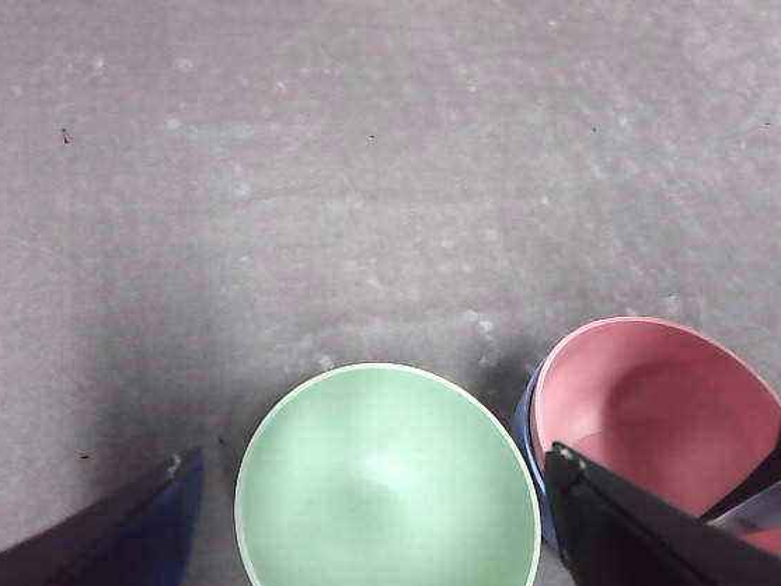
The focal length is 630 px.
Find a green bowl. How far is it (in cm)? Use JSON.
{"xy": [389, 526], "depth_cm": 36.9}
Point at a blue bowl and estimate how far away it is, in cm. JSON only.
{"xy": [520, 426], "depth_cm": 35.8}
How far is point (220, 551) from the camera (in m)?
0.347
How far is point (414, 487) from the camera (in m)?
0.378
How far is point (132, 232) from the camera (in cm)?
44.1
